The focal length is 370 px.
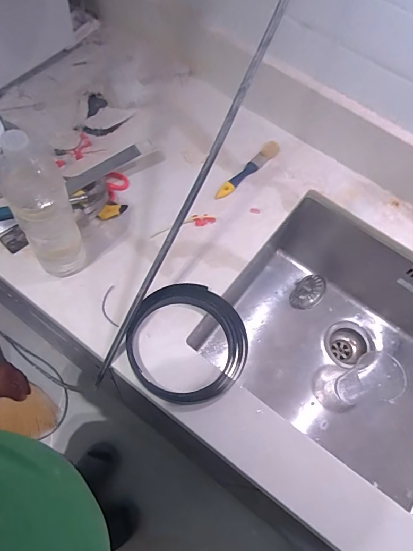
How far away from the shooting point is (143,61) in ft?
2.76

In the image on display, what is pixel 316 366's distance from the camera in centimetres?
84.1

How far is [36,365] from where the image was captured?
135.2 cm

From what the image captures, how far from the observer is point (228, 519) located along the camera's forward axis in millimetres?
1198

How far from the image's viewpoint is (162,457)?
123.5 centimetres

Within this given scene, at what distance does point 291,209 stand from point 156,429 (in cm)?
90.5

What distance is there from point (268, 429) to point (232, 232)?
1.143 ft

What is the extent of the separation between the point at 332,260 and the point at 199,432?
0.55 meters

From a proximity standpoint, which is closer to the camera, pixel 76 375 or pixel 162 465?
pixel 162 465

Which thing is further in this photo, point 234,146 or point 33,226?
point 234,146

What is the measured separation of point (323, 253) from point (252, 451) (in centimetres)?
53.0

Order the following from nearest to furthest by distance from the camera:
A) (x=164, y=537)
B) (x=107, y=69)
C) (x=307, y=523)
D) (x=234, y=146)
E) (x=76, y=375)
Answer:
1. (x=307, y=523)
2. (x=234, y=146)
3. (x=107, y=69)
4. (x=164, y=537)
5. (x=76, y=375)

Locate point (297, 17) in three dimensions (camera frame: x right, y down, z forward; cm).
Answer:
(14.5, -41.9, 69.9)

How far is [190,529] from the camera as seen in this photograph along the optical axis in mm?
1182

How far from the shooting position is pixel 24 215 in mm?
480

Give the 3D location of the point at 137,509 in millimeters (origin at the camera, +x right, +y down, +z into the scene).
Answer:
(-238, 812, 1190)

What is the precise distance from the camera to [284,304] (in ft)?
3.01

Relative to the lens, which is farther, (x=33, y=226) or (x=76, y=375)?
(x=76, y=375)

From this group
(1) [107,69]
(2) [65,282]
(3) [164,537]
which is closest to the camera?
(2) [65,282]

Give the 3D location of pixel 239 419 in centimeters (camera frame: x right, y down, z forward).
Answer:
(5.1, 22.2, 55.8)

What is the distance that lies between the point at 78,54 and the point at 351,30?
0.56m

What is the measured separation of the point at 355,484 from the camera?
52.4cm

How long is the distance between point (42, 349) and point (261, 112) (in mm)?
1124
